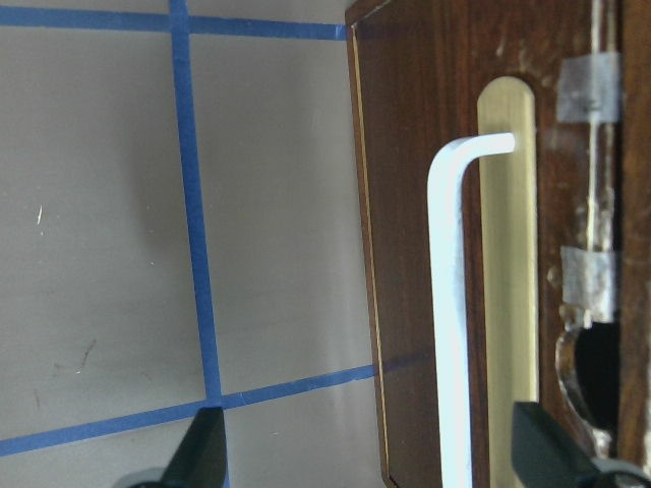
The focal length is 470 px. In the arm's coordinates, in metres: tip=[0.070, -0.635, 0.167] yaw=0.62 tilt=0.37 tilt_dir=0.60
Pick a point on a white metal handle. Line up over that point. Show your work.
White metal handle: pixel (451, 162)
Going straight down, the gripper lands at: (258, 305)
Gap right in the picture ≈ 0.039 m
Gap up in the picture ≈ 0.085 m
Picture right, in the arm's axes = (cos(yaw), sin(yaw)) = (cos(0.62), sin(0.62)) = (0.814, 0.581)
Picture up, in the arm's axes = (-sin(yaw), cos(yaw)) = (-0.581, 0.814)
Move = gap right · picture right + gap up · picture up = 0.039 · (0.814, 0.581) + 0.085 · (-0.581, 0.814) = (-0.018, 0.092) m
Goal = tip + move = (0.070, -0.635) + (-0.018, 0.092) = (0.052, -0.543) m
Length of the move = √((-0.018)² + 0.092²) = 0.094 m
Lined up to begin with (within 0.02 m)? 0.094 ≥ 0.02, so no
